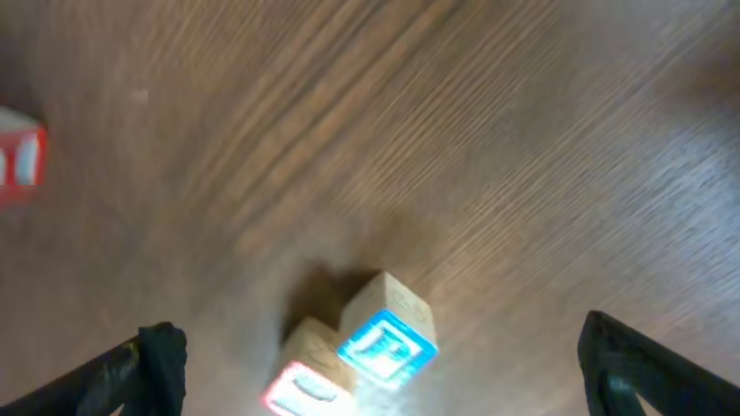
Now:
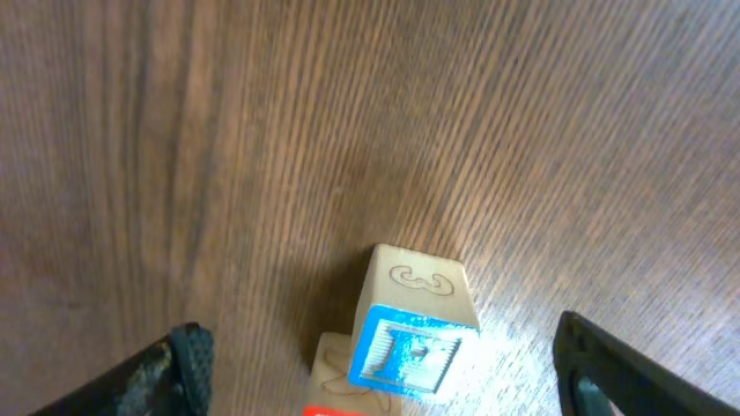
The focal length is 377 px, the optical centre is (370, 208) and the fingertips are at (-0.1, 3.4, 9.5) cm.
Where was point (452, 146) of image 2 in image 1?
[460, 232]
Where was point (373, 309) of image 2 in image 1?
[381, 311]
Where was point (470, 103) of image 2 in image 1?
[483, 212]
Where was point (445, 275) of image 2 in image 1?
[420, 308]
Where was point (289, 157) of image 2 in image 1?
[359, 193]
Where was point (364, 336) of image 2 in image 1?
[364, 327]
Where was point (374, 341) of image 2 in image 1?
[369, 333]
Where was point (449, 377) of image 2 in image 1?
[401, 374]
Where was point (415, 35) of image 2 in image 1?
[473, 163]
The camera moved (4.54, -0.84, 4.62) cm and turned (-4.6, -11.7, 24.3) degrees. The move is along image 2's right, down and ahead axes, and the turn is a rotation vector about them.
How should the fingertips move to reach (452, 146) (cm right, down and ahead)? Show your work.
In image 1: (460, 232)
Lens distortion: small
With the camera's turn undone = (460, 232) rotated by (4.6, 11.7, -24.3) degrees = (540, 144)
Parallax in x = 540 - 452 = 88 px
Pixels from centre = 540 - 370 = 170 px
Depth = (focal length * move right - pixels from centre * move ahead) / parallax = (377 * 4.54 - 170 * 4.62) / 88 = (1711.58 - 785.4) / 88 = 926.18 / 88 = 10.5 cm
Right of the camera = (x - centre x) * depth / focal length = (452 - 370) * 10.5 / 377 = 2.3 cm
Down from the camera = (y - centre y) * depth / focal length = (146 - 208) * 10.5 / 377 = -1.7 cm
From the fingertips = (right, down, depth) - fingertips = (2.3, -1.7, 10.5) - (-0.1, 3.4, 9.5) = (2.4, -5.1, 1.0) cm
Between the fingers? no
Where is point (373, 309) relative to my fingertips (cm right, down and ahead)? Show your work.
In image 1: (381, 311)
Lens distortion: small
With the camera's turn undone = (381, 311) rotated by (4.6, 11.7, -24.3) degrees = (493, 253)
Parallax in x = 493 - 373 = 120 px
Pixels from centre = 493 - 370 = 123 px
Depth = (focal length * move right - pixels from centre * move ahead) / parallax = (377 * 4.54 - 123 * 4.62) / 120 = (1711.58 - 568.26) / 120 = 1143.32 / 120 = 9.5 cm
Right of the camera = (x - centre x) * depth / focal length = (373 - 370) * 9.5 / 377 = 0.1 cm
Down from the camera = (y - centre y) * depth / focal length = (309 - 208) * 9.5 / 377 = 2.5 cm
From the fingertips = (right, down, depth) - fingertips = (0.1, 2.5, 9.5) - (-0.1, 3.4, 9.5) = (0.2, -0.9, 0.0) cm
Between the fingers? yes
